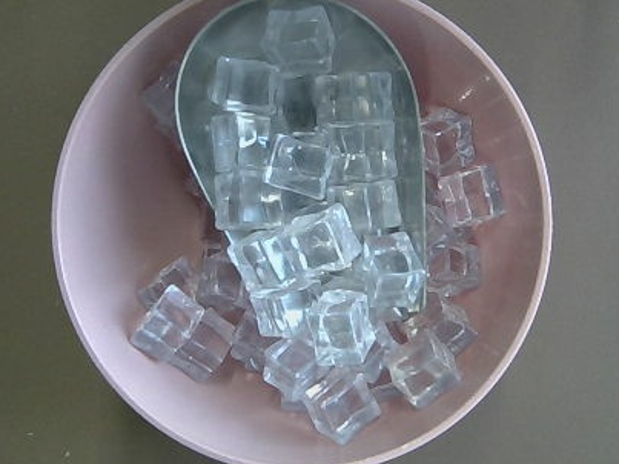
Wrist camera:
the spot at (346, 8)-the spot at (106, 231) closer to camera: the spot at (346, 8)
